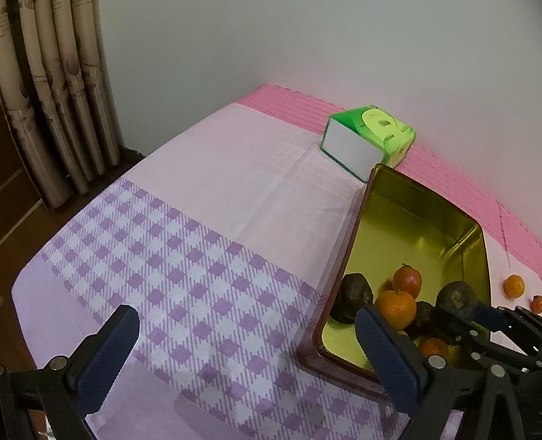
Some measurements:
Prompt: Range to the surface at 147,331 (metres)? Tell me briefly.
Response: The surface at 147,331 appears at a camera distance of 0.177 m.

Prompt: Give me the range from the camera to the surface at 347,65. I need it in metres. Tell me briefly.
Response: Along the camera's viewing axis, the surface at 347,65 is 0.422 m out.

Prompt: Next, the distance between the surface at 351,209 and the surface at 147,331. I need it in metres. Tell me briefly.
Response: From the surface at 351,209 to the surface at 147,331 it is 0.252 m.

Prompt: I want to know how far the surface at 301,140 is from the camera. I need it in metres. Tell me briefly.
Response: Measured from the camera, the surface at 301,140 is 0.381 m away.

